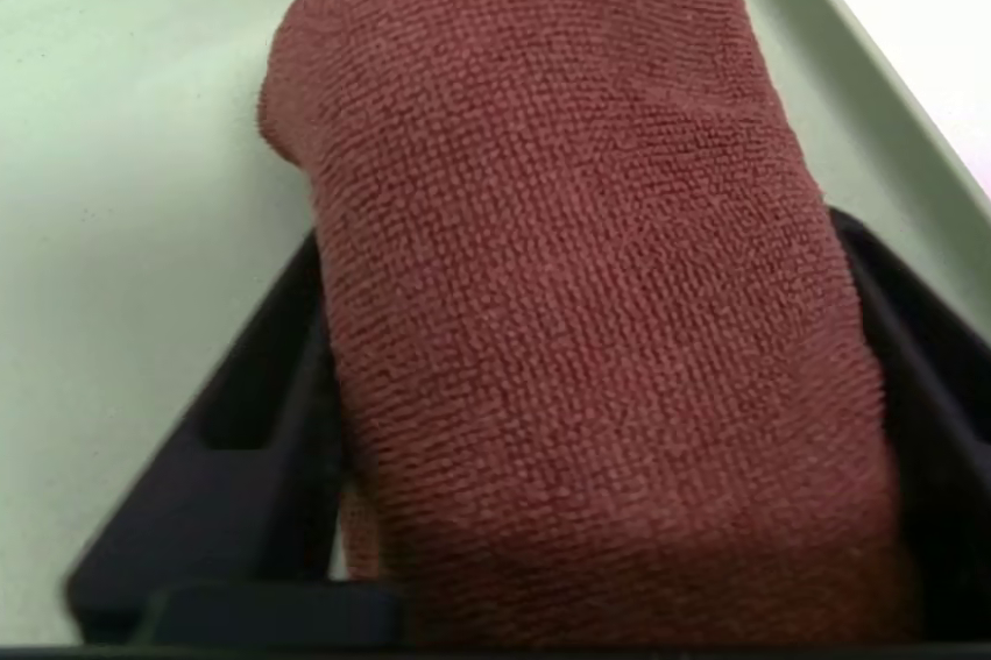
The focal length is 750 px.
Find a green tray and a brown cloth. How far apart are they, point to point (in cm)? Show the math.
Green tray: pixel (48, 215), depth ≈ 14.6 cm
Brown cloth: pixel (607, 370), depth ≈ 7.7 cm
Offset in the image plane ≈ 10.4 cm
Depth offset = 14.6 - 7.7 = 6.9 cm
Distance = √(offset in the image plane² + depth offset²) = √(10.4² + 6.9²) = 12.5 cm
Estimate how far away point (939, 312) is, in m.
0.09
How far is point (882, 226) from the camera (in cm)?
14.7
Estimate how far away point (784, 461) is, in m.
0.08
